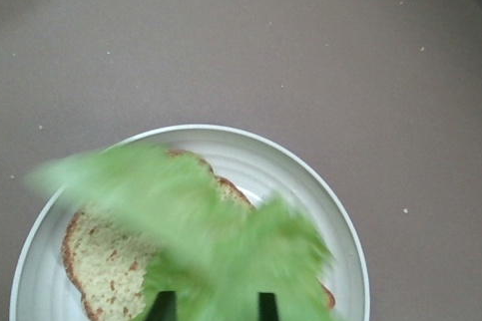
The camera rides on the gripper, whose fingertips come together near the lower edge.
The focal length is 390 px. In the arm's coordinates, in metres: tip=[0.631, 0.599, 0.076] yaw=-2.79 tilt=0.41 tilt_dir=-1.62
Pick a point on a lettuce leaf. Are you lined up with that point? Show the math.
Lettuce leaf: at (229, 252)
Where the gripper would land: (214, 311)
Gap right in the image: about 0.007 m
Gap up in the image: about 0.028 m
Image right, in the arm's axes = (cos(yaw), sin(yaw)) = (cos(-2.79), sin(-2.79)) = (-0.939, -0.344)
Image up, in the arm's axes = (-sin(yaw), cos(yaw)) = (0.344, -0.939)
Move = gap right * image right + gap up * image up = 0.007 * (-0.939, -0.344) + 0.028 * (0.344, -0.939) = (0.003, -0.029) m
Goal = tip + move = (0.631, 0.599) + (0.003, -0.029) = (0.634, 0.570) m
Distance to move = sqrt(0.003^2 + (-0.029)^2) = 0.029 m
Lined up (within 0.02 m)? 0.029 >= 0.02, so no
